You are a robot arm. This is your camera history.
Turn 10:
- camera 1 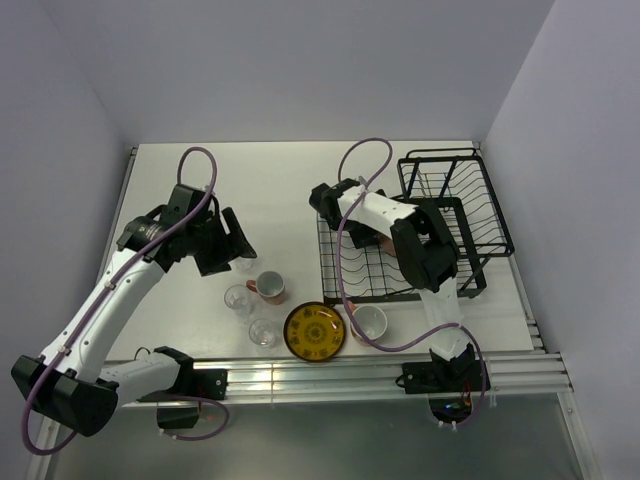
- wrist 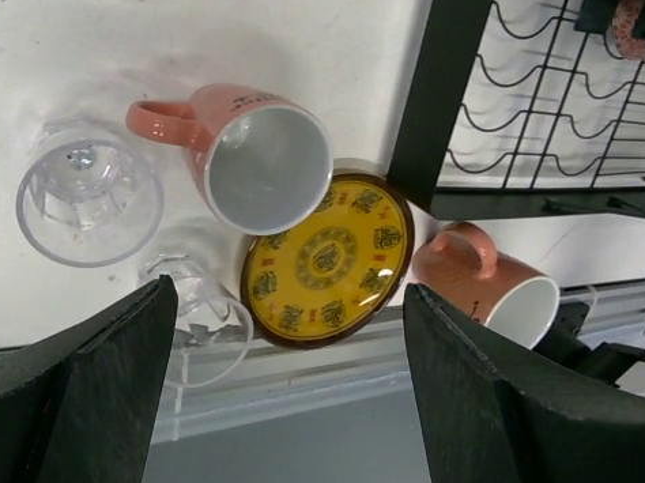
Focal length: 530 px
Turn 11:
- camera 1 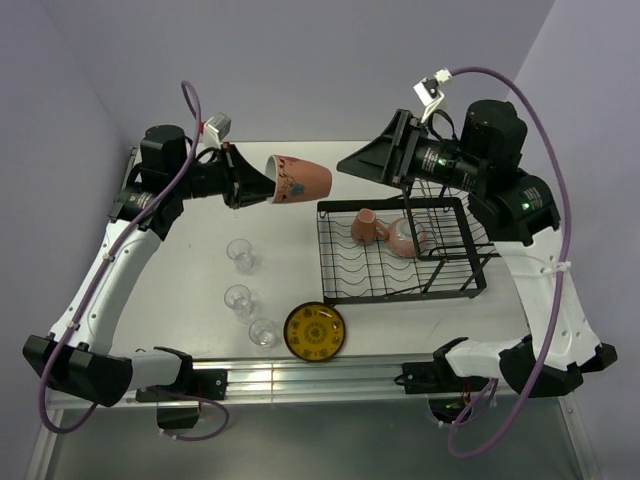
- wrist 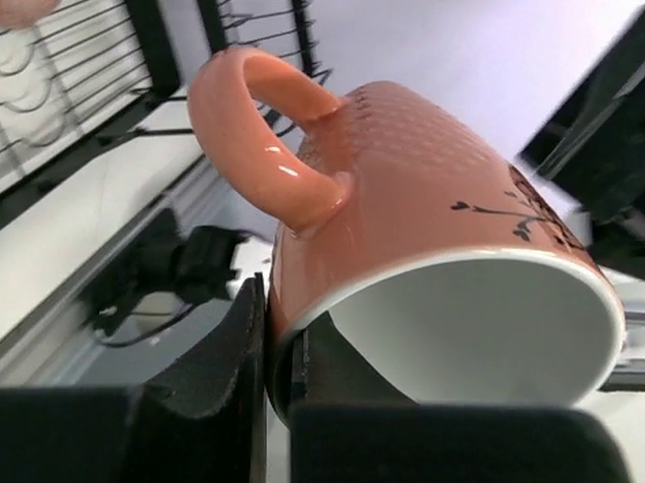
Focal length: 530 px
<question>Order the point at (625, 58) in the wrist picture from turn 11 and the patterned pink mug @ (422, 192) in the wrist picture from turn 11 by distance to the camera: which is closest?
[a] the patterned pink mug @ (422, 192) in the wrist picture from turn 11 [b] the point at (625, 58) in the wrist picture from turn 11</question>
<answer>[a] the patterned pink mug @ (422, 192) in the wrist picture from turn 11</answer>
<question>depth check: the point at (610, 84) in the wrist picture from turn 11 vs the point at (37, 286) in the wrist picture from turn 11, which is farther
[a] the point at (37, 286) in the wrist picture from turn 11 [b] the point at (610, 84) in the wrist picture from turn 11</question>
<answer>[a] the point at (37, 286) in the wrist picture from turn 11</answer>
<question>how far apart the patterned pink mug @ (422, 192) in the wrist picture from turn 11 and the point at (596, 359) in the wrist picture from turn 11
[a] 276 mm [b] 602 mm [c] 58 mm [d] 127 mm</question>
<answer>[c] 58 mm</answer>
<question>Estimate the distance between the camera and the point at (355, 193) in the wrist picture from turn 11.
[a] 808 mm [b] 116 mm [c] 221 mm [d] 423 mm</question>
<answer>[b] 116 mm</answer>
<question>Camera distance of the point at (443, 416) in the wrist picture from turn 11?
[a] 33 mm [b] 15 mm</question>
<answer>[a] 33 mm</answer>
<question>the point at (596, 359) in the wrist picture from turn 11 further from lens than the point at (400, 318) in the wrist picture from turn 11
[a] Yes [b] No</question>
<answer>[b] No</answer>
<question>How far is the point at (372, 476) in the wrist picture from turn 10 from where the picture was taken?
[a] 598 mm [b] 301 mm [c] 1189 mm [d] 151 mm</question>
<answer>[a] 598 mm</answer>
